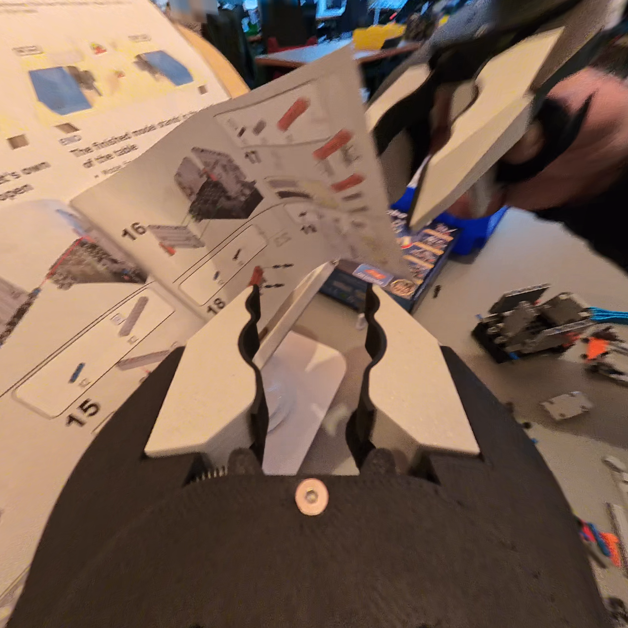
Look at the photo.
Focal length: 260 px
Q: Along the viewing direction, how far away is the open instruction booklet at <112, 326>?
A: I'd estimate 13 cm.
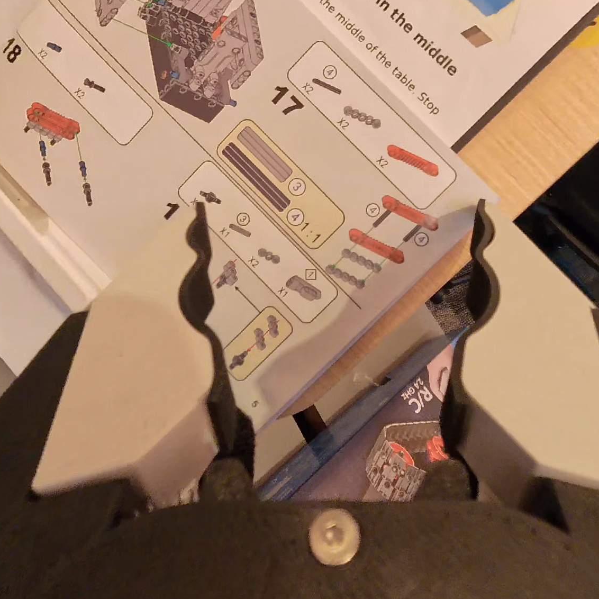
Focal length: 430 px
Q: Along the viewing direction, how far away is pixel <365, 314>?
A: I'd estimate 16 cm.
